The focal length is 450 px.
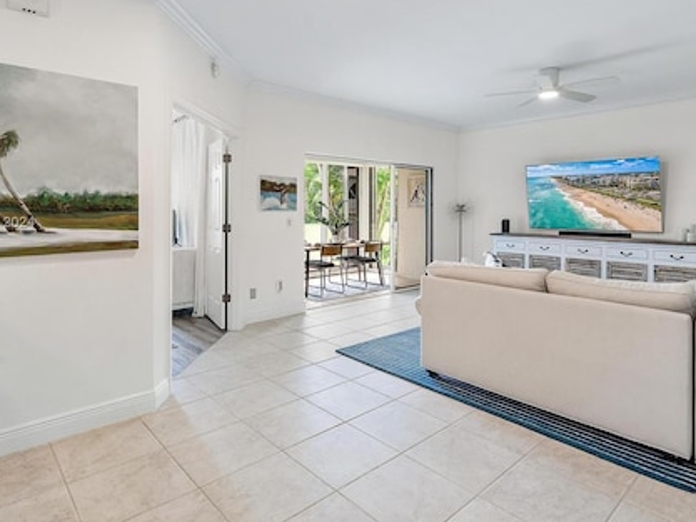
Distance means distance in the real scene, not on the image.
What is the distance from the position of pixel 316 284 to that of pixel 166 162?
5013 mm

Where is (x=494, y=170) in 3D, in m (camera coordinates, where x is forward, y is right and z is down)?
(7.03, 2.34, -1.46)

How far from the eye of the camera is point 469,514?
80.6 inches

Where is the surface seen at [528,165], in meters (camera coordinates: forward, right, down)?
(6.47, 2.65, -1.41)

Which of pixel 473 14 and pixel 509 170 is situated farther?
pixel 509 170

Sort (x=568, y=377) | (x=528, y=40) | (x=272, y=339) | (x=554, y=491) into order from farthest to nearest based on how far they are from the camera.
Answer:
(x=272, y=339)
(x=528, y=40)
(x=568, y=377)
(x=554, y=491)

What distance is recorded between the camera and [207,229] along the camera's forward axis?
540 cm

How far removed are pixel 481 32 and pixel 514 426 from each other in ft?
9.29

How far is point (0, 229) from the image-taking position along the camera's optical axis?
2390 mm

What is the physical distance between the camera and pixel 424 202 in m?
7.21

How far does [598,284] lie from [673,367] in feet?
1.82

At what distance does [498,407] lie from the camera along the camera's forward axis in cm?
304

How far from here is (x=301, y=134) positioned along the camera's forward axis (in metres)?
5.29

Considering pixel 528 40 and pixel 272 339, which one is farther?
pixel 272 339

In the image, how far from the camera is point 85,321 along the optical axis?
2.72m

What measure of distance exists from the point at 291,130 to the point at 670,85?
426 cm

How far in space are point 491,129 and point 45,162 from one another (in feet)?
20.5

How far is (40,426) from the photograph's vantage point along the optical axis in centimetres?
262

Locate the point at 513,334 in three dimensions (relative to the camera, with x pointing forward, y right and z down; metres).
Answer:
(2.96, 1.07, 0.46)

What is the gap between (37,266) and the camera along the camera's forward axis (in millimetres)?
2534

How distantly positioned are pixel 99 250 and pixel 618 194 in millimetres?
5787

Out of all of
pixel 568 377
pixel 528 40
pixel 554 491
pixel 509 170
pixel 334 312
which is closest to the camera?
pixel 554 491

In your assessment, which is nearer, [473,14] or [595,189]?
[473,14]
